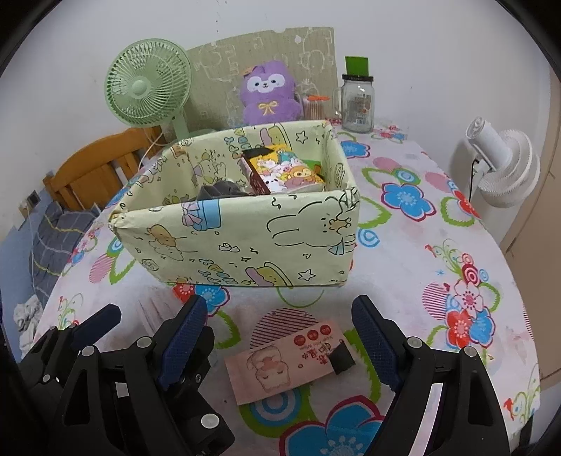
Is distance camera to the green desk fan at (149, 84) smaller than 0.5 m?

Yes.

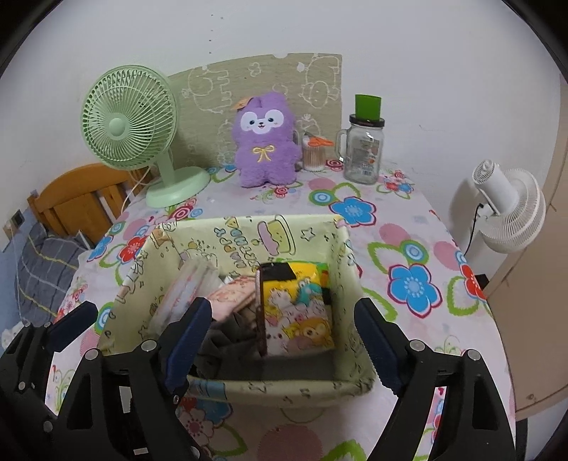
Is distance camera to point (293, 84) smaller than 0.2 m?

No.

